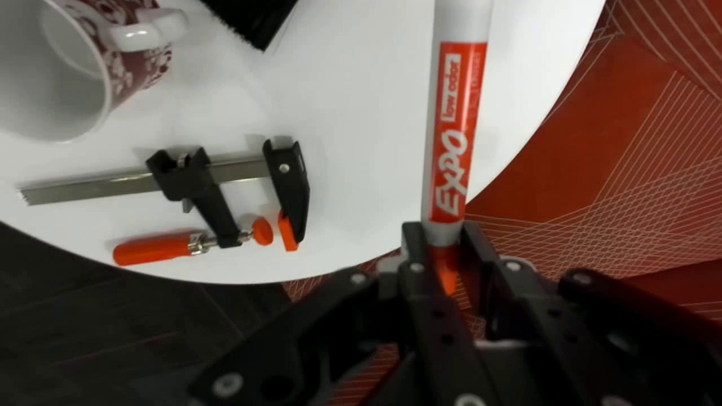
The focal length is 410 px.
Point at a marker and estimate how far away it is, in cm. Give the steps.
Location: (444, 161)
Endpoints: (426, 143), (472, 147)
Size in the image = sqrt((472 - 426)^2 + (147 - 143)^2) = 46 px
True size: about 1.6 cm
Distance from the camera = focal length * true size / size in the image = 410 * 1.6 / 46 = 14.3 cm
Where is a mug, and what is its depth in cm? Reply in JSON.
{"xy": [109, 66], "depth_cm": 21.8}
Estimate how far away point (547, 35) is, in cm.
30.2
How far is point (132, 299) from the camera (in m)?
1.54
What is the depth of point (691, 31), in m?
0.57
